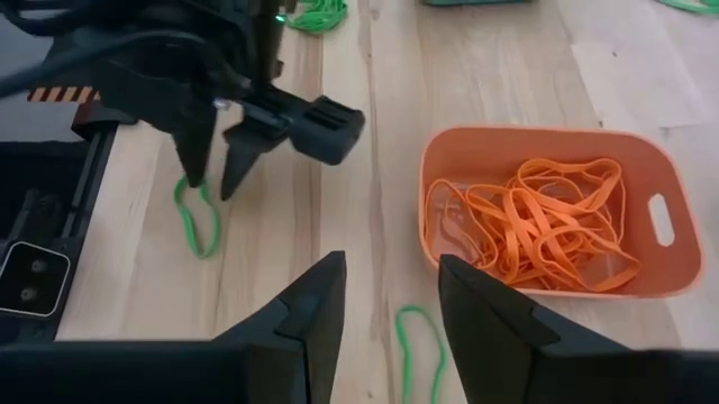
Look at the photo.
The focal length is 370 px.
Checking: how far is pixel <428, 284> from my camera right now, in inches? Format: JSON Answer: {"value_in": 10.0}
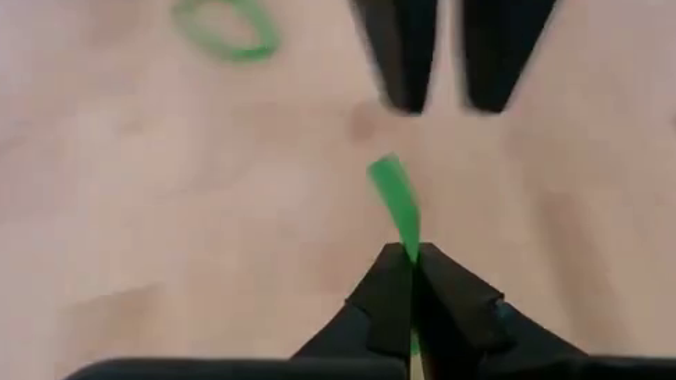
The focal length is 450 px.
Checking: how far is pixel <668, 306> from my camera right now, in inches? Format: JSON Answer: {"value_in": 7.5}
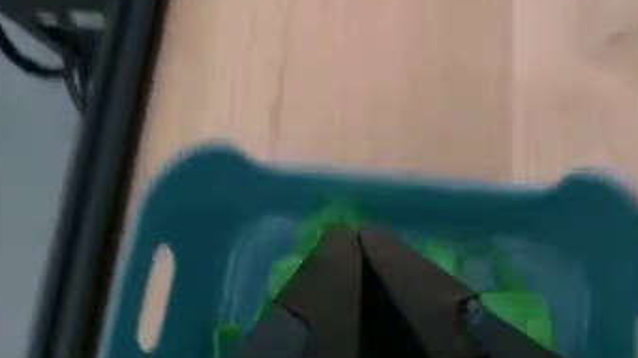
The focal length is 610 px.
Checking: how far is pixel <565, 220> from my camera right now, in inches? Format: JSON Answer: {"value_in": 7.4}
